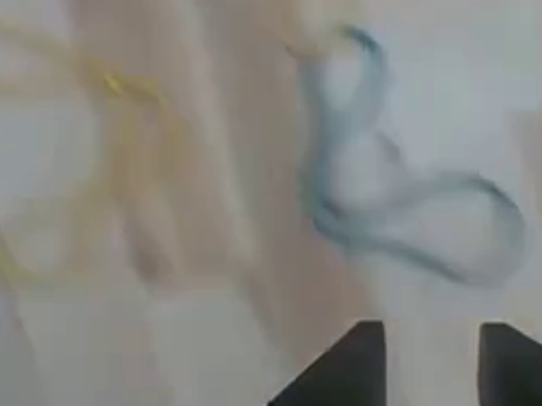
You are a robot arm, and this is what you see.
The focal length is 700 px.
If I drew a straight line from the surface at (20, 91) to the surface at (266, 204), how long would it be? I need it in m. Just the number.
=> 0.096
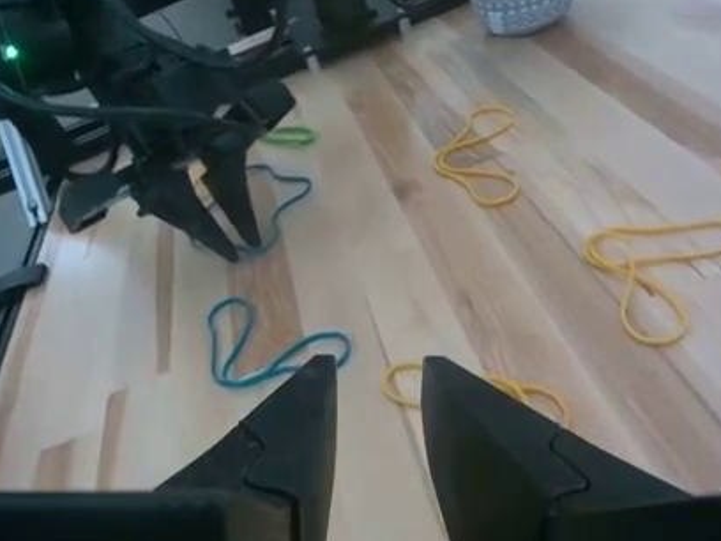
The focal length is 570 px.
If I drew a straight line from the surface at (361, 92) to the surface at (212, 85), how long would it be? I need it in m. Just the number.
=> 0.225
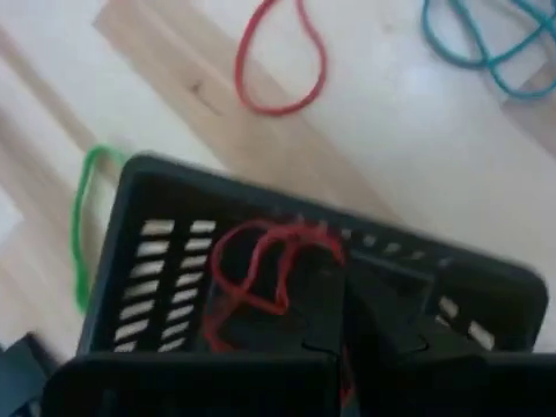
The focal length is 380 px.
If I drew a straight line from the surface at (415, 100) to the bin at pixel (166, 250), how long would it be? I need it in m. Just the number.
=> 0.105
